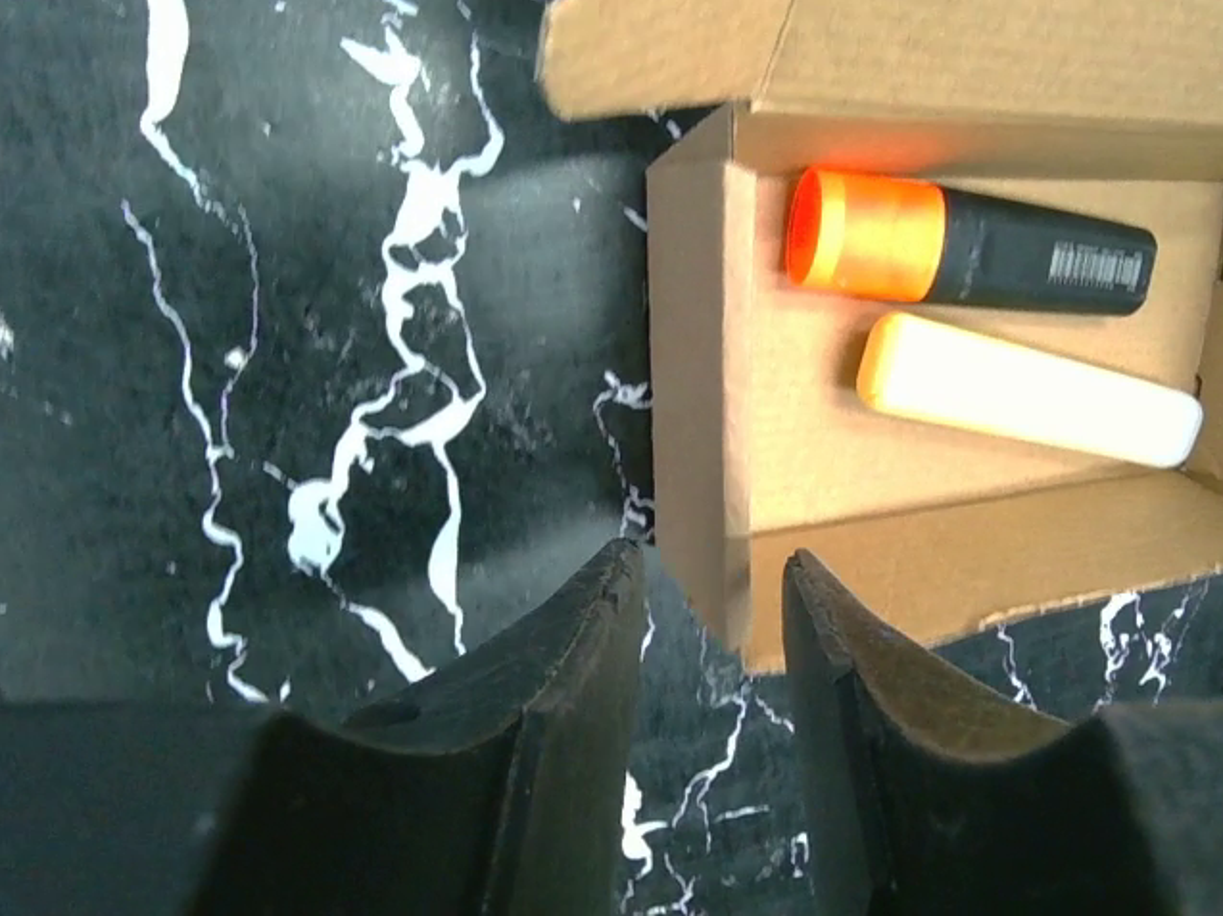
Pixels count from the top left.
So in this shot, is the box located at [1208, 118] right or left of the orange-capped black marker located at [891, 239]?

Right

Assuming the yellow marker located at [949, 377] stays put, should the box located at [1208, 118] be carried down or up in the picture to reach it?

Down

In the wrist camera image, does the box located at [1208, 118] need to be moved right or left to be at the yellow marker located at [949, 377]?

Left

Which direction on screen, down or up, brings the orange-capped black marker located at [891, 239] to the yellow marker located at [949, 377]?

Down

